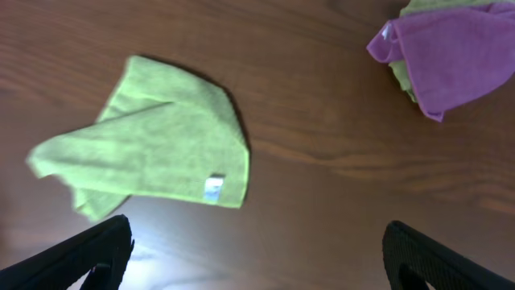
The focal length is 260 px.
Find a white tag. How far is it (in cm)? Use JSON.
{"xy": [215, 180], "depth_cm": 38.1}
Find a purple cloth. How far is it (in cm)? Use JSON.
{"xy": [453, 43], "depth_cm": 34.2}
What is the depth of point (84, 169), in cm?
35.8
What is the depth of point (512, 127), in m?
0.39
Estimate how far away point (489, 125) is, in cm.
39.4
